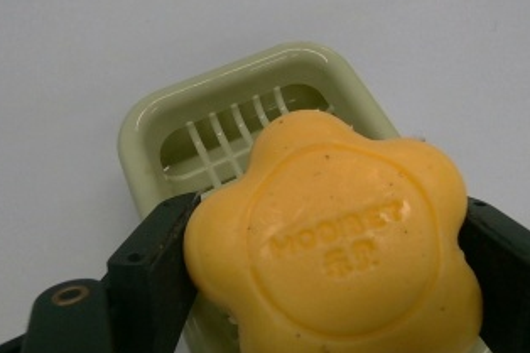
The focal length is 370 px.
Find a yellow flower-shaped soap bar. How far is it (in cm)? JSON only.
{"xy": [326, 257], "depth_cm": 6.7}
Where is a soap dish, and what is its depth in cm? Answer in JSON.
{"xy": [191, 127], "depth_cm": 13.3}
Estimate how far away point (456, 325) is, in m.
0.068
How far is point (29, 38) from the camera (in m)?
0.172
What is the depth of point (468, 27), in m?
0.178
